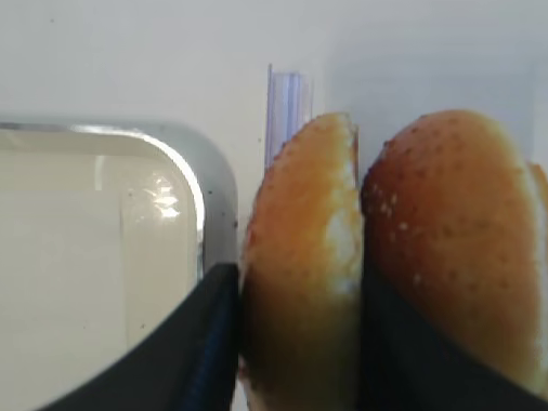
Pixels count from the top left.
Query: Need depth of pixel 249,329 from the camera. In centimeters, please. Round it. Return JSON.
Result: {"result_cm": 11}
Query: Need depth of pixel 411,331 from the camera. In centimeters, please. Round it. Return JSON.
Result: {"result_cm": 9}
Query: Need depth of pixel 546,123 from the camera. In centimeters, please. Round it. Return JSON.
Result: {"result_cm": 19}
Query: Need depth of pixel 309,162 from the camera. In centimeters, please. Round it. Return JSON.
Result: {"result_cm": 12}
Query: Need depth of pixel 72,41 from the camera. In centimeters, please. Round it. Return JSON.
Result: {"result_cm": 20}
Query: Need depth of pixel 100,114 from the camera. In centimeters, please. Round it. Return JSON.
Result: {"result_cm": 20}
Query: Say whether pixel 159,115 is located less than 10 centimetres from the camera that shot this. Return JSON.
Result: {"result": false}
